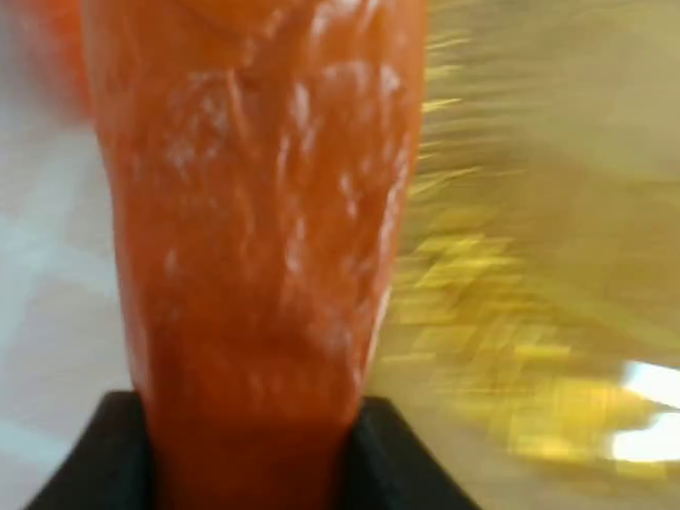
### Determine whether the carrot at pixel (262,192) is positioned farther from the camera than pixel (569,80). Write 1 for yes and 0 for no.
0

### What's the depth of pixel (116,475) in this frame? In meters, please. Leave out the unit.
0.092

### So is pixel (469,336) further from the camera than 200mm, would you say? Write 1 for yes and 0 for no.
1

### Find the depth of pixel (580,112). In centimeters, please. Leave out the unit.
24.8

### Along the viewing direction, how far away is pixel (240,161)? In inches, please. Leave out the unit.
3.5

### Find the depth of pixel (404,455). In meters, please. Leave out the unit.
0.100

